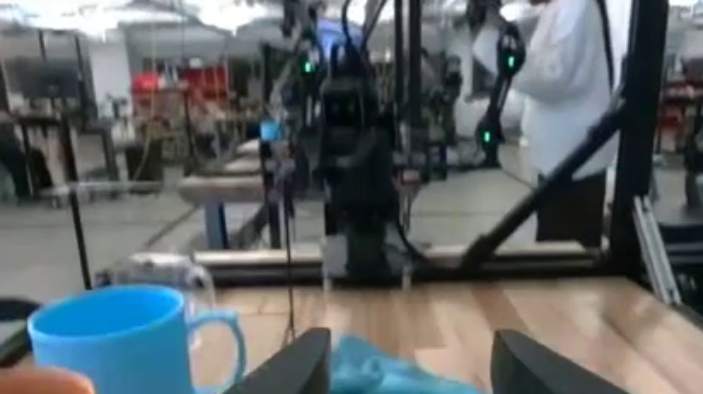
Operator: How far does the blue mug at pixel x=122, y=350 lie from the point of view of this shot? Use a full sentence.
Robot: The estimated depth of the blue mug at pixel x=122, y=350 from the camera is 0.309 m.
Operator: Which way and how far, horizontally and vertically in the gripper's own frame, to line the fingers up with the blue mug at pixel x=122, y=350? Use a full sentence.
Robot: Aligning the claw with the blue mug at pixel x=122, y=350 in the gripper's own frame takes 0.150 m left and 0.098 m down.
